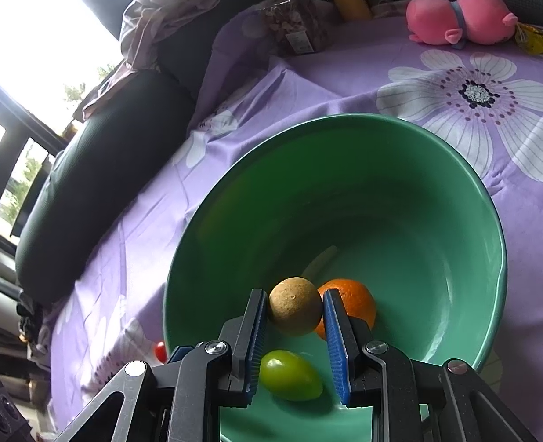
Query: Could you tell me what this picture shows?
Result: A black two-fingered gripper holds a round brown object above a green bowl containing an orange item and a green one, on a purple cloth with a flower pattern.
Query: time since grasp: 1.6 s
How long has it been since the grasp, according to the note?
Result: It has been 1.6 seconds since the grasp.
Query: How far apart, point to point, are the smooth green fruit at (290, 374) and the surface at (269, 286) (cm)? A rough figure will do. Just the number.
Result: 9
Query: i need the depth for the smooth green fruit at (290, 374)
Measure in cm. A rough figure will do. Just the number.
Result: 15
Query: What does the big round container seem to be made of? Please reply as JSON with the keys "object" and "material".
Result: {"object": "bowl", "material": "plastic"}
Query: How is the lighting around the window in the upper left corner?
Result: It is very bright there, with the view outside looking washed out.
